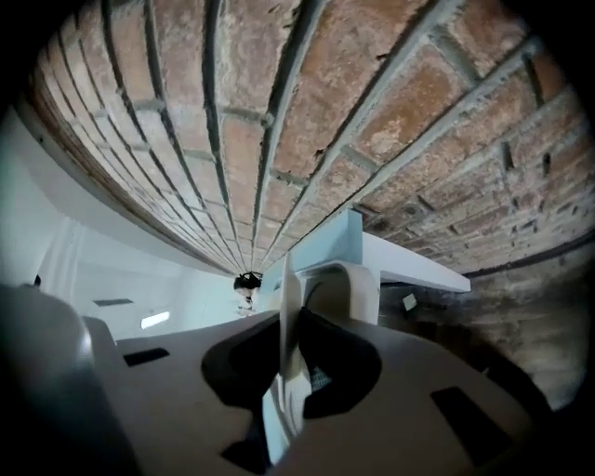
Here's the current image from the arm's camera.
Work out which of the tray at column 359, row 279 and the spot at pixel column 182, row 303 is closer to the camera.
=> tray at column 359, row 279
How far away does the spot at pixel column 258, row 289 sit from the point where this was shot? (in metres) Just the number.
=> 1.488
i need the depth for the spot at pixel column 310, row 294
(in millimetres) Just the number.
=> 182
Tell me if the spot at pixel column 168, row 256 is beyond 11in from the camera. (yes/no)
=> Yes.
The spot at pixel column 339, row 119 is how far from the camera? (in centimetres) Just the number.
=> 8.9
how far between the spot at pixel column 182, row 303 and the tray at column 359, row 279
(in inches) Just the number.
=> 167.5
